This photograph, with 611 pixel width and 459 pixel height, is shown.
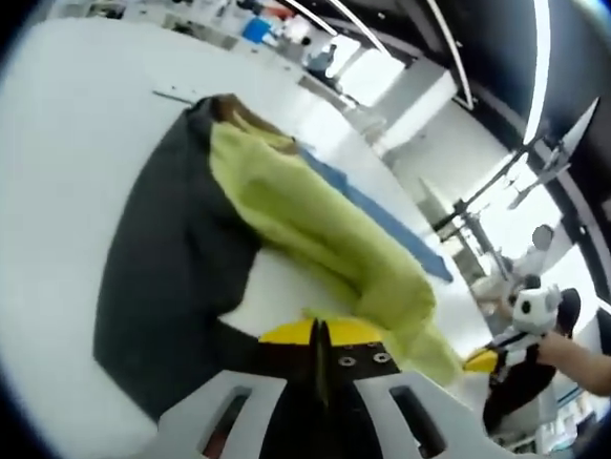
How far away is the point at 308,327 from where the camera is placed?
10.5cm

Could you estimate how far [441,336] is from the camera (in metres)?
0.18

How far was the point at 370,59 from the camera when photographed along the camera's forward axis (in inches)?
165.47

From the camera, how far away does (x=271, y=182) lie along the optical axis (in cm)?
16.2

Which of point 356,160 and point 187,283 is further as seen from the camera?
point 356,160

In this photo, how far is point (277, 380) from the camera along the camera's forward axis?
0.207 feet

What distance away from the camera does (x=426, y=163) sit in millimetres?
3904

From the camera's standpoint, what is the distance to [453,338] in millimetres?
258

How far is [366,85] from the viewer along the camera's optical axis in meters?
4.29

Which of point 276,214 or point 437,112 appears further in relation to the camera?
point 437,112

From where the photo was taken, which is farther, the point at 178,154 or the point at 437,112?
the point at 437,112

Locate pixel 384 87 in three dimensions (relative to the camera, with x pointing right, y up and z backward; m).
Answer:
(1.587, 2.910, -3.705)

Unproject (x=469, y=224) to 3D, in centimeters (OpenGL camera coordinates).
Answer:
(63.2, 1.8, -69.4)

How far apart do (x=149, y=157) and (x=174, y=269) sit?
0.10m

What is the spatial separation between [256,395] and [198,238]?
9.6 centimetres

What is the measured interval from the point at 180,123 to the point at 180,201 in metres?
0.09

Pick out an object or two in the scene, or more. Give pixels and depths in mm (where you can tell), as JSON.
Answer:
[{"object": "white table", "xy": [57, 168]}, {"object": "garment", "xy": [288, 205], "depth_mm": 162}]

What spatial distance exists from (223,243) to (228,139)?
108mm
